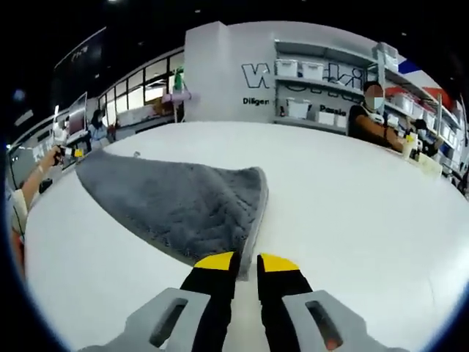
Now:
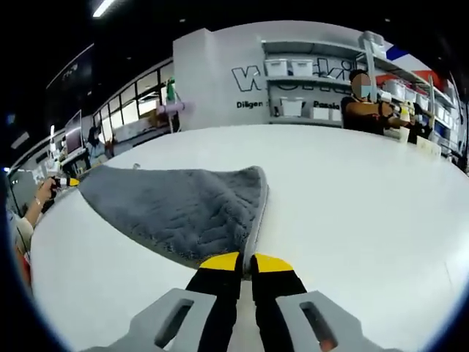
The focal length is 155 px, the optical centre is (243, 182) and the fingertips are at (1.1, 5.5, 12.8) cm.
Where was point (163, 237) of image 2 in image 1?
[160, 232]
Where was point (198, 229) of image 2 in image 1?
[196, 226]
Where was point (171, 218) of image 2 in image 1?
[170, 213]
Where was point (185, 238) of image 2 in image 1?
[182, 234]
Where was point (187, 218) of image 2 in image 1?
[186, 214]
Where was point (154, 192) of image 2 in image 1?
[154, 183]
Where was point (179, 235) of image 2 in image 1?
[176, 230]
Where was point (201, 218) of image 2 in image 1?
[199, 215]
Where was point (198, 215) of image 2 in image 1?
[197, 212]
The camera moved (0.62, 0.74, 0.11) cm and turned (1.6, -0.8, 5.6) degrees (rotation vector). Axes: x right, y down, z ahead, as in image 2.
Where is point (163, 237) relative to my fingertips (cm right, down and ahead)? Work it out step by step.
In image 1: (160, 232)
Lens distortion: too large to triangulate
Depth ≈ 14.4 cm
Right of the camera ≈ -8.7 cm
Down from the camera ≈ 5.9 cm
From the fingertips = (right, down, depth) - fingertips = (-8.7, 5.9, 14.4) - (1.1, 5.5, 12.8) = (-9.8, 0.4, 1.6) cm
Would closing now pinch that exact spot? no
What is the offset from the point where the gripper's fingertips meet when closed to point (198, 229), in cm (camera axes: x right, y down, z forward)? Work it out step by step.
In image 1: (196, 226)
Lens distortion: small
Without the rotation = (196, 226) rotated by (-1.6, 0.8, -5.6) degrees = (203, 235)
Shift in y = 235 - 229 = 6 px, too small to triangulate
Depth ≈ 15.1 cm
Right of the camera ≈ -4.7 cm
Down from the camera ≈ 4.8 cm
From the fingertips = (right, down, depth) - fingertips = (-4.7, 4.8, 15.1) - (1.1, 5.5, 12.8) = (-5.8, -0.7, 2.3) cm
Would closing now pinch that exact spot? no
